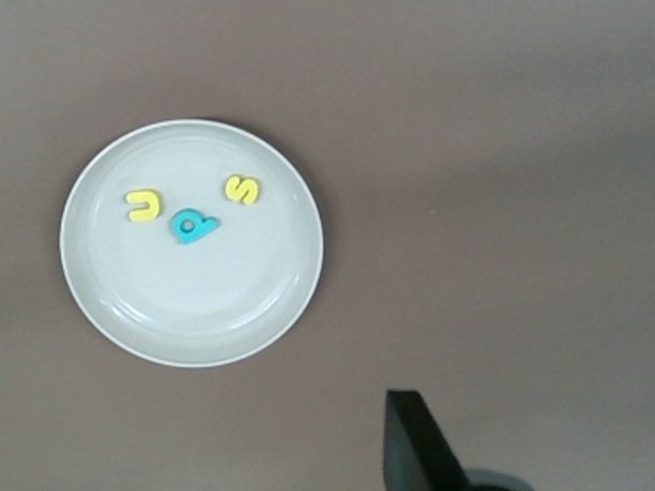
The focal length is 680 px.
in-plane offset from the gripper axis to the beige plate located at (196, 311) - 0.018 m left, then 0.106 m down
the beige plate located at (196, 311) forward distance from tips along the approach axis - 0.368 m
